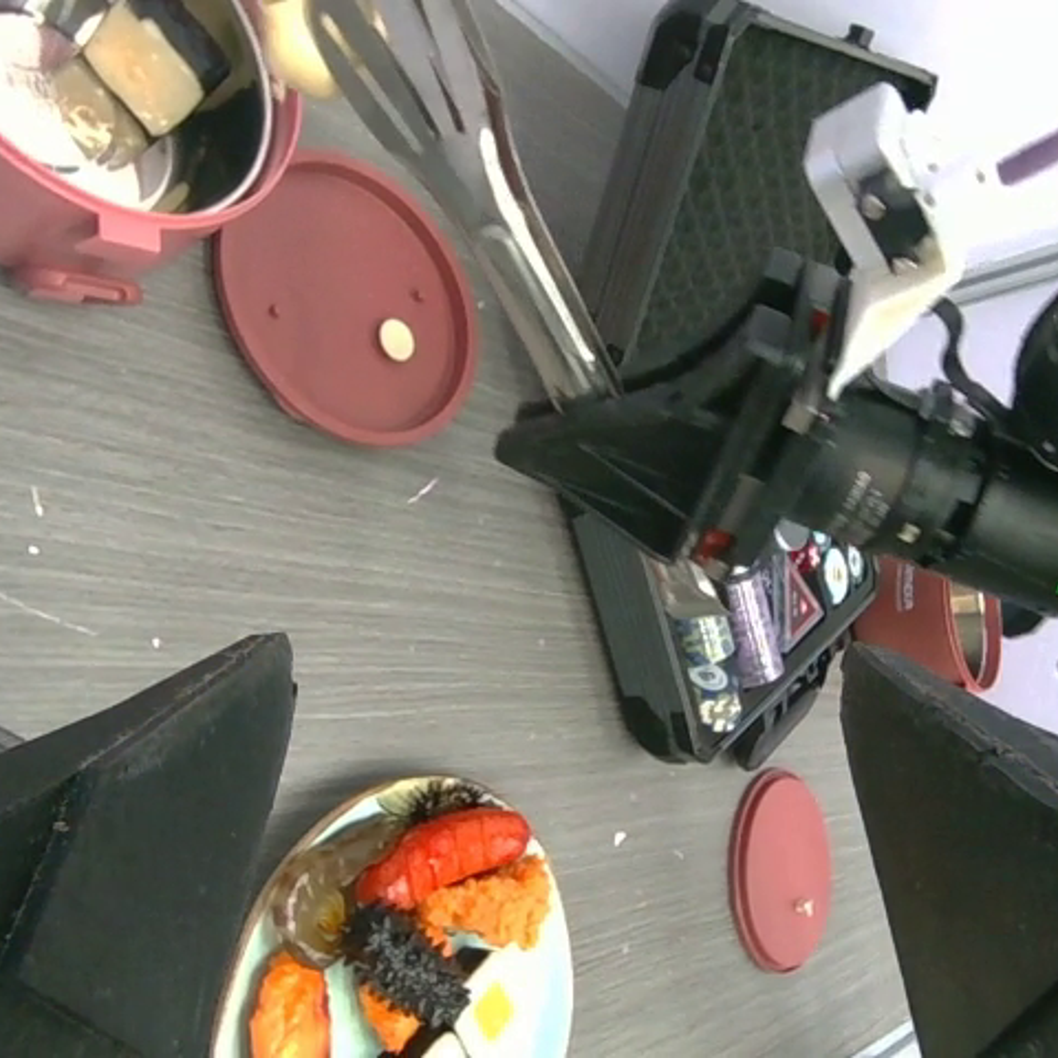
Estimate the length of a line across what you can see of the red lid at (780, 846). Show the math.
Physical size ~ 13.9 cm
Edge pixels: (780, 770), (780, 970)
Apparent size = 970 - 770 = 200 px
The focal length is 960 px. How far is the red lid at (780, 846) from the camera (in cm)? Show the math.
Depth = focal length * physical size / apparent size = 960 * 13.9 / 200 = 66.7 cm
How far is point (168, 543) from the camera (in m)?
0.374
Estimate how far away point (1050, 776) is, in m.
0.088
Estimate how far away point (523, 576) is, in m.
0.534
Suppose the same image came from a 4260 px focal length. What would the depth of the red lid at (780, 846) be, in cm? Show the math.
Depth = focal length * physical size / apparent size = 4260 * 13.9 / 200 = 296.1 cm
